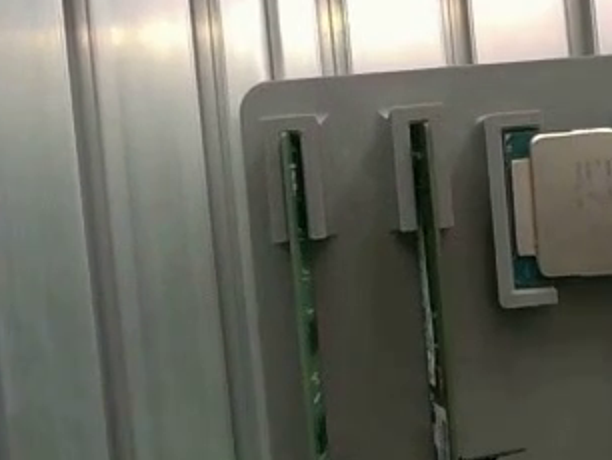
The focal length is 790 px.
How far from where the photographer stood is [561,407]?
0.787 ft

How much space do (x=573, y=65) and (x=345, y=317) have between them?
0.106 meters

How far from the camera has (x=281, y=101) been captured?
246 millimetres

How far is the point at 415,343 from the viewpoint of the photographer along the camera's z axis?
24.2cm

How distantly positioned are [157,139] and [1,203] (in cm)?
5.3

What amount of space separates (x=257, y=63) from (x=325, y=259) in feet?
0.217

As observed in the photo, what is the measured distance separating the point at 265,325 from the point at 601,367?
0.106 metres

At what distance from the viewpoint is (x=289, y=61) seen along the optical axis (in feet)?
0.826

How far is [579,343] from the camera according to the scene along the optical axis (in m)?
0.240

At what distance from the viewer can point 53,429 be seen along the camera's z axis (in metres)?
0.257

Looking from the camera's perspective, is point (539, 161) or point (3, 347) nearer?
point (539, 161)

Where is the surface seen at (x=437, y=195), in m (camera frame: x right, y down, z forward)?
(0.036, -0.010, 0.215)

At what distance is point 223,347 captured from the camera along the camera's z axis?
25.4 centimetres

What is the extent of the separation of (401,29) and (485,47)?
0.027 metres

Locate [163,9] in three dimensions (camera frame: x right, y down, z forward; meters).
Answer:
(-0.045, -0.070, 0.255)

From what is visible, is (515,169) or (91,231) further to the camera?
(91,231)

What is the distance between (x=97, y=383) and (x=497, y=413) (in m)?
0.127

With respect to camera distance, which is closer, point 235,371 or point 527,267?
point 527,267

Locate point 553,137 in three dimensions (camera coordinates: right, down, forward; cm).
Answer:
(7.3, -2.7, 22.7)

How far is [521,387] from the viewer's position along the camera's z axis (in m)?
0.240

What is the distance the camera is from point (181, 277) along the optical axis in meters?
0.255
